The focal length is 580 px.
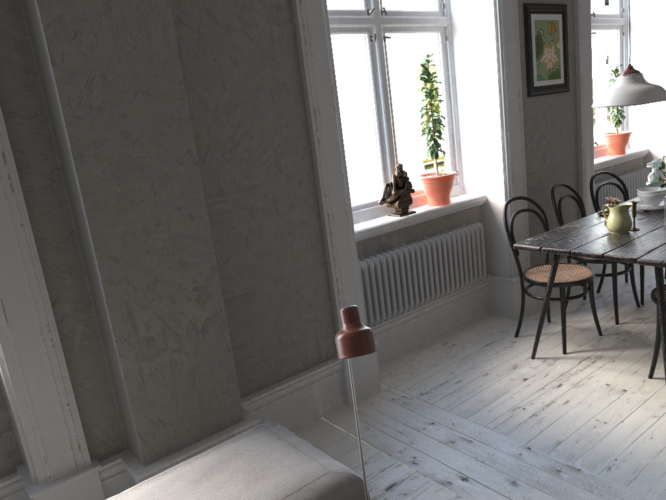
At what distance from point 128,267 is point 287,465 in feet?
3.17

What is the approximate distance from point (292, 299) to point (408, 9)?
6.80m

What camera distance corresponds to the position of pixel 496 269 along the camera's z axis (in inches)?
165

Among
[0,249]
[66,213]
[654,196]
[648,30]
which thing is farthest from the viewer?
[648,30]

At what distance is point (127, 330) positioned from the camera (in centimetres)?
224

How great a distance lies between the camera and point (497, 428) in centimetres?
284

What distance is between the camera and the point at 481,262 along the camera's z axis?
13.5ft

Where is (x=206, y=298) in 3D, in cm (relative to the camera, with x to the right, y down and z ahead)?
(-64, 21, 244)

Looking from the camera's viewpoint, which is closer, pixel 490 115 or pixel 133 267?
pixel 133 267

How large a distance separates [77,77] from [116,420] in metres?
1.40

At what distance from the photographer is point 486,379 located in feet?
10.9

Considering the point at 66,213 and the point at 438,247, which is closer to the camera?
the point at 66,213

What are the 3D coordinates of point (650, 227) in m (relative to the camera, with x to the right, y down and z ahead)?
(1.71, -0.13, 3.38)

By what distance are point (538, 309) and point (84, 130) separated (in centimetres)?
334

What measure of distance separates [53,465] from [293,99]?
191 centimetres

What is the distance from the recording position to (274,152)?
280 cm

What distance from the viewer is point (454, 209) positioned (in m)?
3.92

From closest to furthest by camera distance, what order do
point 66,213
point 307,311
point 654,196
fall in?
point 66,213 → point 307,311 → point 654,196

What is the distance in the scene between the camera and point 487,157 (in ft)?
13.2

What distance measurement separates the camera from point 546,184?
4.29 metres

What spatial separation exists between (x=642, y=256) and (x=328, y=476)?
1942mm

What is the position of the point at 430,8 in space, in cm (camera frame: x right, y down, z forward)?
(111, -368, 877)

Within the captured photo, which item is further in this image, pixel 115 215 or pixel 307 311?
pixel 307 311
